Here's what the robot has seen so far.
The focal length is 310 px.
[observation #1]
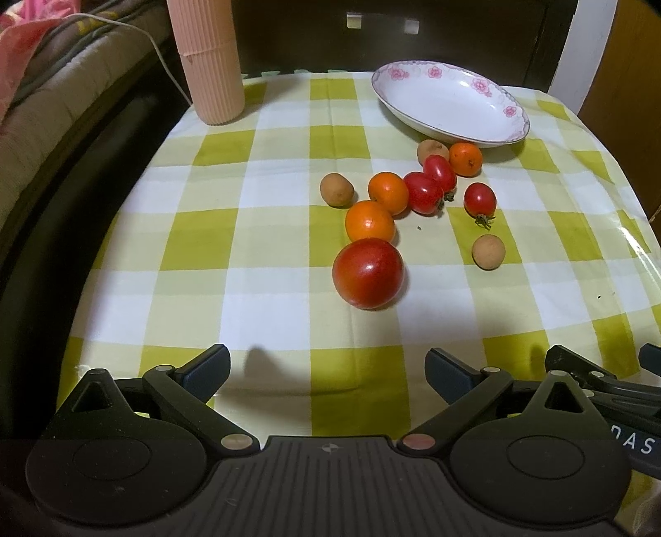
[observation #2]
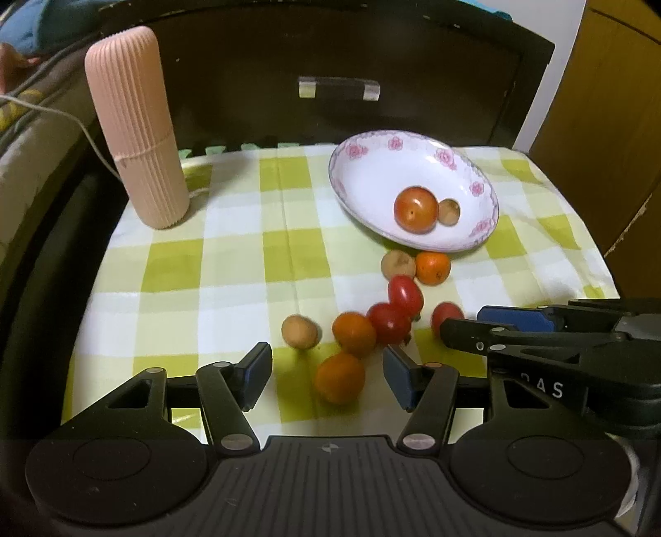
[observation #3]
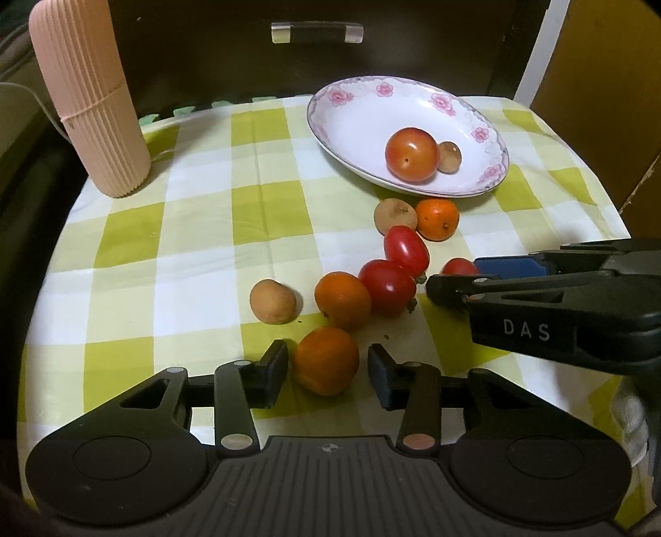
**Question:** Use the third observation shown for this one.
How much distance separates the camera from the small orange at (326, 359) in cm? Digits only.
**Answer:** 14.6

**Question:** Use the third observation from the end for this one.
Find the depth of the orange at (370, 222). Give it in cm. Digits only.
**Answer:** 20.0

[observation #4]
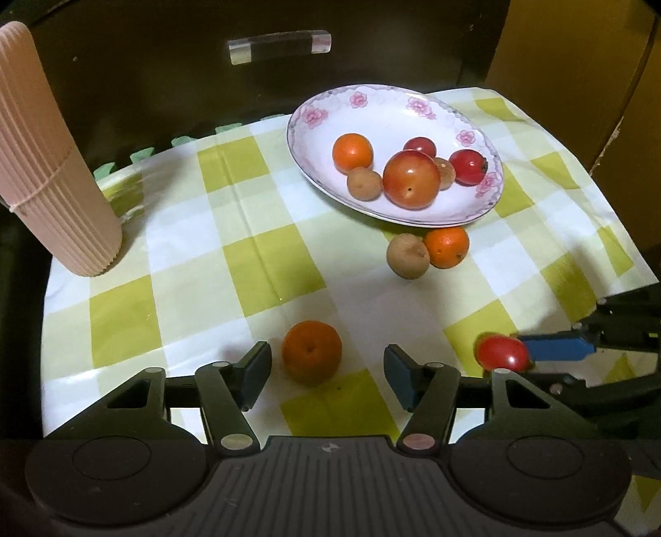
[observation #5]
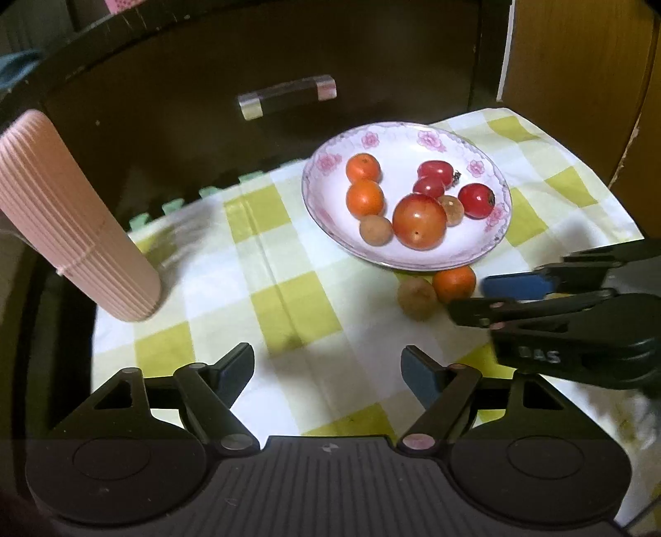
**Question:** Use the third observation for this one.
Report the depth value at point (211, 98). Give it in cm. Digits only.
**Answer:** 28.9

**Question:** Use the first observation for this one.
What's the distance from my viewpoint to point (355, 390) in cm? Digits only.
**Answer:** 17.1

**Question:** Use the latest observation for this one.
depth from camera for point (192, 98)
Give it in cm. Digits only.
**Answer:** 23.0

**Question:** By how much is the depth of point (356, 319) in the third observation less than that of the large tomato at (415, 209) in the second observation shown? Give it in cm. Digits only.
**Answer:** 10.1

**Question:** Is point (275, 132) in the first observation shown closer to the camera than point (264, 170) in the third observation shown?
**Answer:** No.

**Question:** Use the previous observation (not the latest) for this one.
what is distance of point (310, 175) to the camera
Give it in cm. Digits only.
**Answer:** 20.5

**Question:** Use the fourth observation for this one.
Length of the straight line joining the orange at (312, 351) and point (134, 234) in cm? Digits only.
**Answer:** 17.2

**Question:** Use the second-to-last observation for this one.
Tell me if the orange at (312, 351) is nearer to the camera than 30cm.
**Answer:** Yes.

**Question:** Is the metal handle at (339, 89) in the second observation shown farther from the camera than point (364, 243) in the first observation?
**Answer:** Yes.

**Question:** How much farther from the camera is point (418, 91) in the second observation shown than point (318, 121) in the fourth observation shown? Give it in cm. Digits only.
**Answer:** 6.2

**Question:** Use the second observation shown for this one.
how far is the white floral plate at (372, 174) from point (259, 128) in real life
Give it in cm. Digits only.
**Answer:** 15.1

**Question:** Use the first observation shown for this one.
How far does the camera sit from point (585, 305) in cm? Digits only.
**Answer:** 19.5

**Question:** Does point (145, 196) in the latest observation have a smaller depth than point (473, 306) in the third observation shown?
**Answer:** No.

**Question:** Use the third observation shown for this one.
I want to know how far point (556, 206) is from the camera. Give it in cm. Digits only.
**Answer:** 24.8

